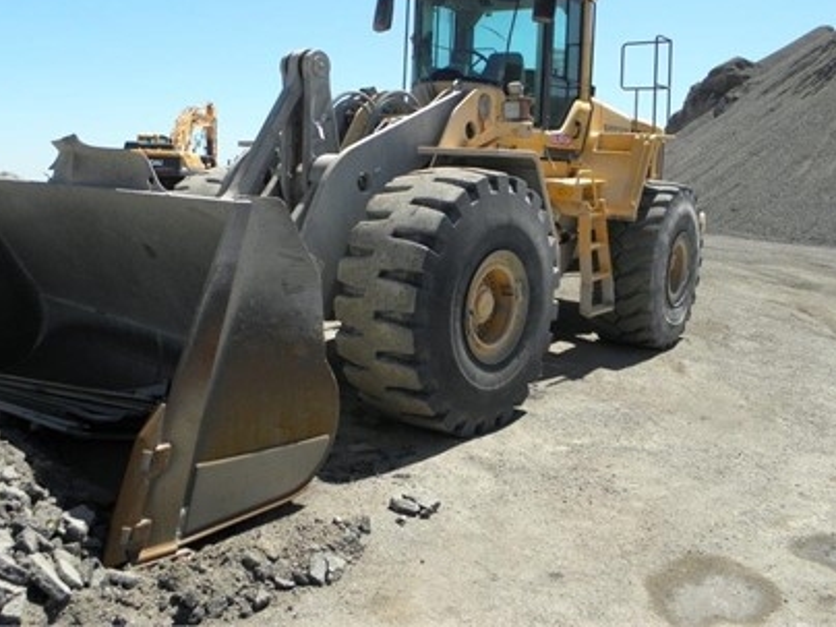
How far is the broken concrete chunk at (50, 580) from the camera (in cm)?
327.0
